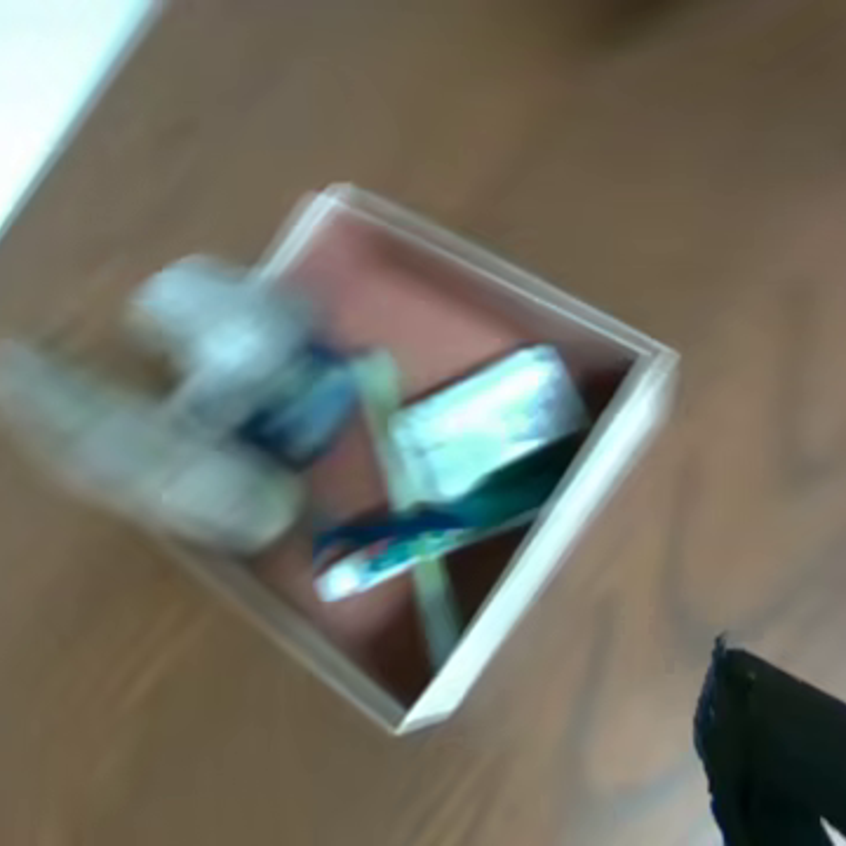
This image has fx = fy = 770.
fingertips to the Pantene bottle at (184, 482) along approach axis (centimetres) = 21.2
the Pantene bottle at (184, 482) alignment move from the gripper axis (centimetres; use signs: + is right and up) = [-5.7, -9.4]
